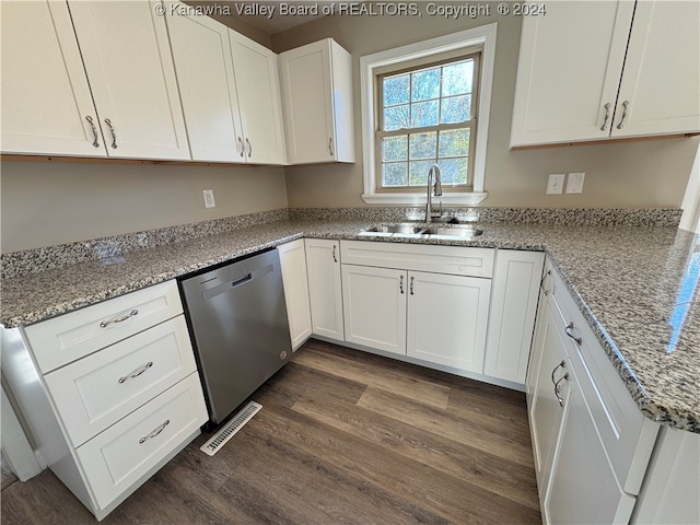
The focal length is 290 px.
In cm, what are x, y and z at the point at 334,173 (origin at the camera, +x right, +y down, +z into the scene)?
(-13, -73, 239)

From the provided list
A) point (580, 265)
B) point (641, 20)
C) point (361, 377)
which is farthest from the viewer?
point (361, 377)

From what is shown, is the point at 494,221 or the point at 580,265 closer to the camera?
the point at 580,265

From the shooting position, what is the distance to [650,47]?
122cm

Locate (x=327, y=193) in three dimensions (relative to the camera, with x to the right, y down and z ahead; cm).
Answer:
(-19, -59, 246)

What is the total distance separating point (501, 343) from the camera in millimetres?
1588

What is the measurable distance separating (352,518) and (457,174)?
2015 mm

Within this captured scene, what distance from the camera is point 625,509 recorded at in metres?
0.49

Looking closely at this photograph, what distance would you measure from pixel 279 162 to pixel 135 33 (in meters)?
1.00

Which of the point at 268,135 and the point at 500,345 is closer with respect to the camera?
the point at 500,345

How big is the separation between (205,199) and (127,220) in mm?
489

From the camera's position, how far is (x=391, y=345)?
1912 millimetres

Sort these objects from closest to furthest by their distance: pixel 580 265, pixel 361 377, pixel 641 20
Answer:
pixel 580 265, pixel 641 20, pixel 361 377

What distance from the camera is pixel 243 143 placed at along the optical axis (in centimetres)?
185

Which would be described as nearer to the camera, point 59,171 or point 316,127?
point 59,171

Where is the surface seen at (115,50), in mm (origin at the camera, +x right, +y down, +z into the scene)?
(-992, -895, 1230)

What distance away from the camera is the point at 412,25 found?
1.89 meters

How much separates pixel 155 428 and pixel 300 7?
2590mm

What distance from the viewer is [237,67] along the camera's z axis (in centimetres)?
178

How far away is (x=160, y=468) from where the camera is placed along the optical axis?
51.5 inches

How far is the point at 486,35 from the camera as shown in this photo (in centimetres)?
173

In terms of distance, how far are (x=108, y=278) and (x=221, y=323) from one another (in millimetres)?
482

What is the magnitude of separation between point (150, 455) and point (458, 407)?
1474 millimetres
